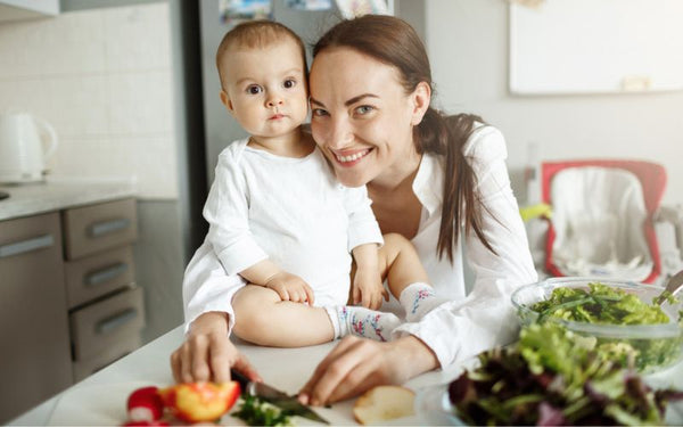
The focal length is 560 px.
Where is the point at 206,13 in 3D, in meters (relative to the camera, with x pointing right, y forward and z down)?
(-0.42, 1.75, -0.62)

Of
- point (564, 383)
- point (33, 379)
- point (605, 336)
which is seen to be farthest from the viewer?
point (33, 379)

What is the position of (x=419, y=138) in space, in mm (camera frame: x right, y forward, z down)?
(140, 1011, -135)

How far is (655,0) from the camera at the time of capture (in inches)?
100

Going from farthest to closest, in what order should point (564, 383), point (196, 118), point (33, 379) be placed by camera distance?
point (196, 118) → point (33, 379) → point (564, 383)

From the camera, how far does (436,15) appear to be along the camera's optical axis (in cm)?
176

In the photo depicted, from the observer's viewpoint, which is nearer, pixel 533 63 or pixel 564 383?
pixel 564 383

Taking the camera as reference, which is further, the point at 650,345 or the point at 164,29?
the point at 164,29

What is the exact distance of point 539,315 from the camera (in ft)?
2.04

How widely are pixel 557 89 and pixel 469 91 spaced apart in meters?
0.55

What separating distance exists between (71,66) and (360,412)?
1996 millimetres

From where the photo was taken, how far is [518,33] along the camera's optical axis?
8.36 feet

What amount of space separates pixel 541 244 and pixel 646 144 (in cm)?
82

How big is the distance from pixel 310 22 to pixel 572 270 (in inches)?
59.3

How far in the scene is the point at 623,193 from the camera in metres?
2.48

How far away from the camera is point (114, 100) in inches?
80.6

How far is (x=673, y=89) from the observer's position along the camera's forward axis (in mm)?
2580

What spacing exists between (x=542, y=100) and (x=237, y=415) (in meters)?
2.42

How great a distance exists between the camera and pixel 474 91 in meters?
2.38

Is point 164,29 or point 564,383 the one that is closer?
point 564,383

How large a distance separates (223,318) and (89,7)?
1.74m

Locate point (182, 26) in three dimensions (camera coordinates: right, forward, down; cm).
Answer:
(-55, 194, -64)

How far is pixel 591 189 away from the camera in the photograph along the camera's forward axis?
2549 mm
